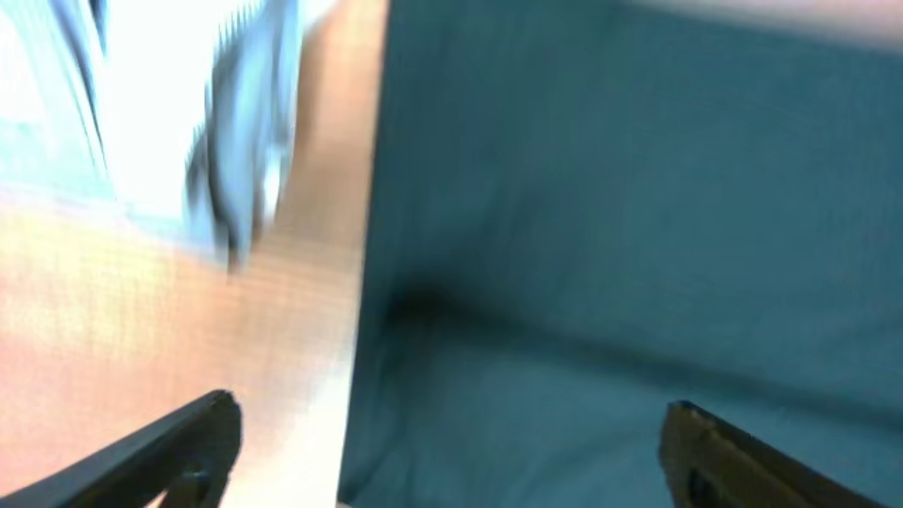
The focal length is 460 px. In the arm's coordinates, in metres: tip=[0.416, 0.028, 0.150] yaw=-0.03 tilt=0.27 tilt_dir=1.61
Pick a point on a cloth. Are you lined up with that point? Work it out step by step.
Cloth: at (635, 240)
Spot straight below the gripper: (457, 264)
Error right in the picture ≈ 0.095 m
Error up in the picture ≈ 0.014 m
Picture right, in the arm's axes = (cos(yaw), sin(yaw)) = (cos(-0.03), sin(-0.03)) = (1.000, -0.030)
Picture up, in the arm's axes = (-sin(yaw), cos(yaw)) = (0.030, 1.000)
Move = error right × picture right + error up × picture up = 0.095 × (1.000, -0.030) + 0.014 × (0.030, 1.000) = (0.095, 0.011) m
Target = tip + move = (0.416, 0.028) + (0.095, 0.011) = (0.511, 0.039) m
Length of the move = √(0.095² + 0.011²) = 0.096 m
Lined up (within 0.02 m)? 0.096 ≥ 0.02, so no
